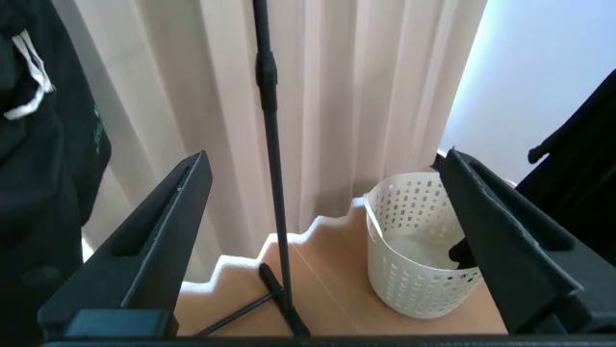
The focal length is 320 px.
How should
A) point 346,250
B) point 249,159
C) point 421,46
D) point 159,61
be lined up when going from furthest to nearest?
1. point 346,250
2. point 421,46
3. point 249,159
4. point 159,61

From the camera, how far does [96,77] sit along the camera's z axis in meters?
0.570

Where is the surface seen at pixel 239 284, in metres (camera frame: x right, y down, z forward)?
(-0.234, 0.390, 1.104)

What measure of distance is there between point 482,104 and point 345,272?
0.852 meters

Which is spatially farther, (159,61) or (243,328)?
(243,328)

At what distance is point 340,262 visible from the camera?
1.170 meters

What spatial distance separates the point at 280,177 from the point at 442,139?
3.600 ft

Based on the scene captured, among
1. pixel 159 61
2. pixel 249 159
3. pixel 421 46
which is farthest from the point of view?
pixel 421 46

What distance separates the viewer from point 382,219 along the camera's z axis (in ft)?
3.708

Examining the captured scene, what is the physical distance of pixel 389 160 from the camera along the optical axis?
1371 millimetres

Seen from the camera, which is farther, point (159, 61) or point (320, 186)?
point (320, 186)

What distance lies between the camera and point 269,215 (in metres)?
1.156

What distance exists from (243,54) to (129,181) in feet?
1.329

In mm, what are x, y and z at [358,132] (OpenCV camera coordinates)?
(184, -144, 1107)

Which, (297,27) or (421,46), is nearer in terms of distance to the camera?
(297,27)

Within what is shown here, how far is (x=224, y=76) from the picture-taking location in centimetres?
70.8

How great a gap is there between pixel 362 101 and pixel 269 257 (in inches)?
25.93

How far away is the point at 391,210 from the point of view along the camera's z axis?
1.128 metres

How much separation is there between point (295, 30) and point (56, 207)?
59.9 centimetres

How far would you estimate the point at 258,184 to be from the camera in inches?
39.35

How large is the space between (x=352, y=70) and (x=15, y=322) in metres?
0.850

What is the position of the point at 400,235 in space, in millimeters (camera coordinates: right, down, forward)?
(364, 238, 1208)

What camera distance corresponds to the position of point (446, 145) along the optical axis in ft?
4.809
